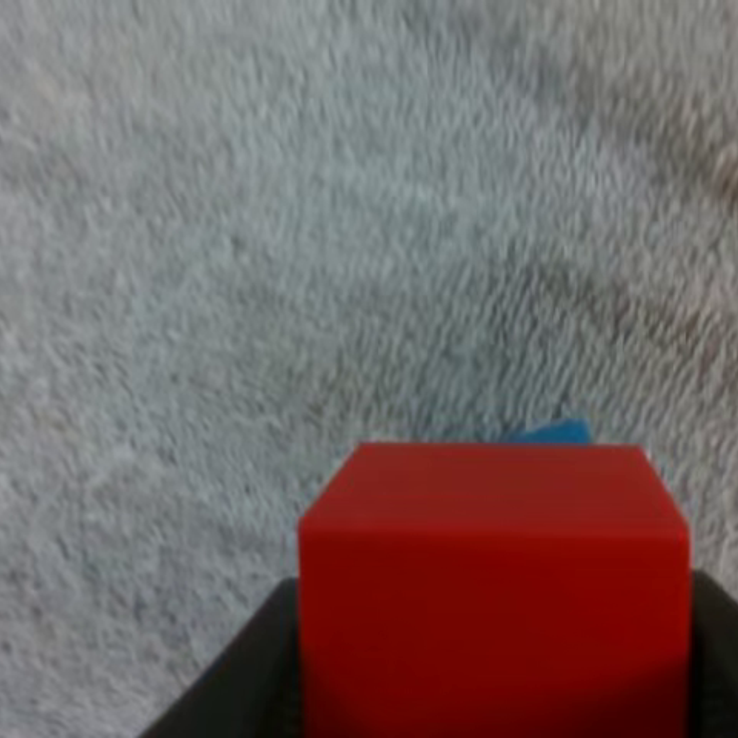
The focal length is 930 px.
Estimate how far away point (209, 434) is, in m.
0.194
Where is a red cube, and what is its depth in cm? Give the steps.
Pixel: (497, 591)
Edges: (300, 591), (689, 591)
Span in the image = 689 - 300 = 389 px
Actual span ≈ 3.9 cm
Distance = focal length × actual span / span in the image = 930 × 3.9 / 389 = 9.3 cm
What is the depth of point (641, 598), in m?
0.094
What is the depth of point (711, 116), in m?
0.176
